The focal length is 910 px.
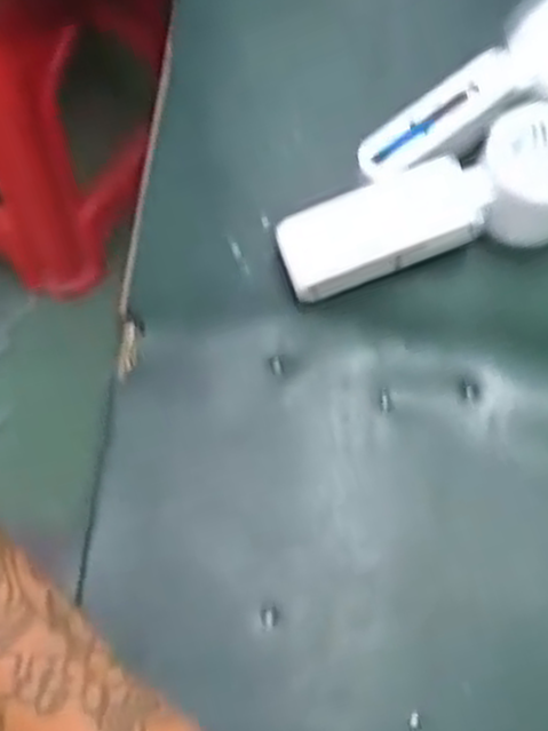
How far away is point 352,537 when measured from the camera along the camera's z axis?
1.502ft

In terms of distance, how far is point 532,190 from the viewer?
47.7 cm

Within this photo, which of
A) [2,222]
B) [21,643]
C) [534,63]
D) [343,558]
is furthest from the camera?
[2,222]

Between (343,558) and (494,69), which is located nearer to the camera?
(343,558)

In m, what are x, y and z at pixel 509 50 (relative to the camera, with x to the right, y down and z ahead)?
(0.127, -0.169, 0.506)

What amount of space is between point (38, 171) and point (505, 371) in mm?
848

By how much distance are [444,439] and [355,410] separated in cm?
4.9

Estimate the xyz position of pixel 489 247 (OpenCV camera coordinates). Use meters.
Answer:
(0.117, -0.063, 0.501)

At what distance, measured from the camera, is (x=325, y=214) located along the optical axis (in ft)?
1.605

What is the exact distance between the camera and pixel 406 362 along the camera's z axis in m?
0.487

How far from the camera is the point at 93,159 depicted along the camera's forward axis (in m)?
1.175

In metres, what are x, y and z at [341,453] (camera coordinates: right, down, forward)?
(0.035, 0.046, 0.474)

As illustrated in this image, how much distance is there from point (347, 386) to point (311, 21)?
252 mm

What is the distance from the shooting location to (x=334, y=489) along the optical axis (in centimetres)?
46.8

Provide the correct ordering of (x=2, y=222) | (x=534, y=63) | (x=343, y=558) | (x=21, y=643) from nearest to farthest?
1. (x=21, y=643)
2. (x=343, y=558)
3. (x=534, y=63)
4. (x=2, y=222)

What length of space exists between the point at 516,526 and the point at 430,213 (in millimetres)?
167

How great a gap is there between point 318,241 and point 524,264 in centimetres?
11.7

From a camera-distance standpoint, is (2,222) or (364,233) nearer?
(364,233)

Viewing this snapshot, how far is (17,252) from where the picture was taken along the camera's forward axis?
1.282m

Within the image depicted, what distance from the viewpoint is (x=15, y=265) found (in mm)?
1297

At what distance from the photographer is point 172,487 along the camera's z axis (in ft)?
1.511

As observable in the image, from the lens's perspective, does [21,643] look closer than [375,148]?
Yes

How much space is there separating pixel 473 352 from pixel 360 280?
0.071 m
